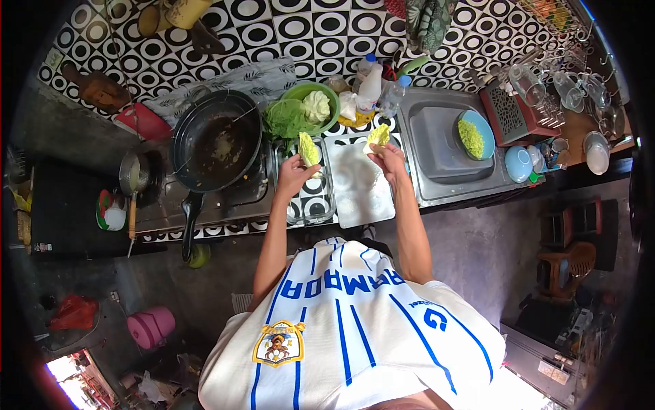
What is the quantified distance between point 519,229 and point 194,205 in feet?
10.03

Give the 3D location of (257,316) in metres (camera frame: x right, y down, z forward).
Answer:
(-0.101, 0.174, 0.262)

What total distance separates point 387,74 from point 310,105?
0.29m

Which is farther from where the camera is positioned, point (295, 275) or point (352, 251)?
point (352, 251)

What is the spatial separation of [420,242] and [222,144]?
2.053 feet

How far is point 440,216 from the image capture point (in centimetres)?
159.9

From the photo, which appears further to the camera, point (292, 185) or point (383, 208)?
point (383, 208)

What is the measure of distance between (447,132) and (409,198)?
0.45 meters

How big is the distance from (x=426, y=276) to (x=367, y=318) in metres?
0.25

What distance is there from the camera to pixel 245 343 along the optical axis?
0.20 metres

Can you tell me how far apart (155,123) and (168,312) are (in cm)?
163.6

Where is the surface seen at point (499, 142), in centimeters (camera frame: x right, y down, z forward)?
(83.7, -26.8, 72.5)

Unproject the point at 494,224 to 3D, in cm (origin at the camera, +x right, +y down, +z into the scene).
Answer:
(170.3, 26.1, 160.2)

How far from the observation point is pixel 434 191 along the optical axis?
0.75 m

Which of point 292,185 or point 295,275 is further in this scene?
point 292,185

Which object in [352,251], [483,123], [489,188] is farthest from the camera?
[489,188]

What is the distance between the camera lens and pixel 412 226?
475mm

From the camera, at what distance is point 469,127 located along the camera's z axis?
0.66m

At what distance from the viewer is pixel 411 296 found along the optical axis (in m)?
0.28

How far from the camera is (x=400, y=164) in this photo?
0.51 m

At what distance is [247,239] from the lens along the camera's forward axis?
1551 millimetres

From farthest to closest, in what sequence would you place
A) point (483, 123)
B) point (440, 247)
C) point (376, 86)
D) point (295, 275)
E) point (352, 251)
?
point (440, 247) > point (483, 123) > point (376, 86) > point (352, 251) > point (295, 275)

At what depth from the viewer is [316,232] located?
1474 mm
